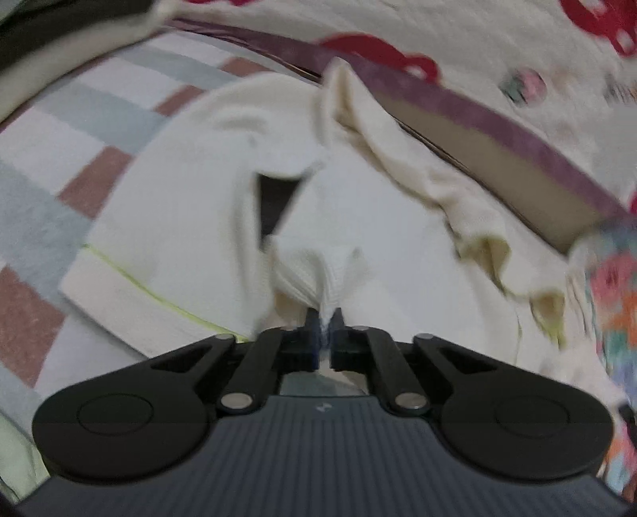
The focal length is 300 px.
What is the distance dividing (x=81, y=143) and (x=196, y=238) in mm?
149

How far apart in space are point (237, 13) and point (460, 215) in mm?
450

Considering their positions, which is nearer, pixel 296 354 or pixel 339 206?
pixel 296 354

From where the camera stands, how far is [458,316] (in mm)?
260

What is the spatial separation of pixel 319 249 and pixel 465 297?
0.659 feet

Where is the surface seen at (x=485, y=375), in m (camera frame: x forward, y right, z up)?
(0.063, 0.042, -0.034)

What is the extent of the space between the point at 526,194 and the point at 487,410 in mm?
568

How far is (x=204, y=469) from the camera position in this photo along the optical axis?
3.8 centimetres

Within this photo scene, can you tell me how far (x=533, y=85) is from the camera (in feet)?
1.079

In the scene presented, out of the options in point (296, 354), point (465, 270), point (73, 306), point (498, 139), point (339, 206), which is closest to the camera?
point (296, 354)

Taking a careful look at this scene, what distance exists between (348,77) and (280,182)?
158mm

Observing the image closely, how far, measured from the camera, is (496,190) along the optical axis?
48.8 cm

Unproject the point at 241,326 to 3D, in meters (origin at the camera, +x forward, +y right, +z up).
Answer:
(0.176, -0.051, -0.051)

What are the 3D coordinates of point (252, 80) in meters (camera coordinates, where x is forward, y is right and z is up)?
(0.283, -0.076, 0.181)

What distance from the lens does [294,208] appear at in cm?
24.1

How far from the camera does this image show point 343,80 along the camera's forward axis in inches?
12.03

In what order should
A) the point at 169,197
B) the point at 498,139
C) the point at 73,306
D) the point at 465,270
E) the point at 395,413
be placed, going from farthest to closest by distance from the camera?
the point at 498,139 → the point at 465,270 → the point at 169,197 → the point at 73,306 → the point at 395,413

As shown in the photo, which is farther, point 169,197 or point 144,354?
point 169,197

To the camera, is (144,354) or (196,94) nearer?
(144,354)

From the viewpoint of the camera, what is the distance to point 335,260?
0.495ft

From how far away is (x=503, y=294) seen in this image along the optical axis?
1.031 feet

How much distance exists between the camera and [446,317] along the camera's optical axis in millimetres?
252

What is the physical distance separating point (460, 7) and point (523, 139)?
0.238m
